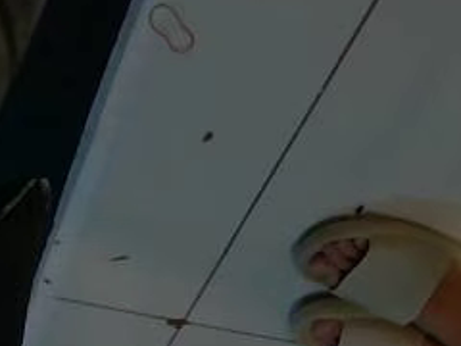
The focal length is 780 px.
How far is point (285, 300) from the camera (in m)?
0.83
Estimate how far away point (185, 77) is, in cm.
67.3
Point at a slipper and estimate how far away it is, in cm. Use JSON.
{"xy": [410, 256], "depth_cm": 79.1}
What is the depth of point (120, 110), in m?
0.70
